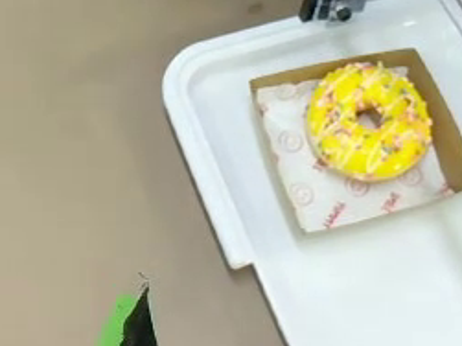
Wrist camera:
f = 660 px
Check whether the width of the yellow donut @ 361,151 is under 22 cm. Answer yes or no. yes
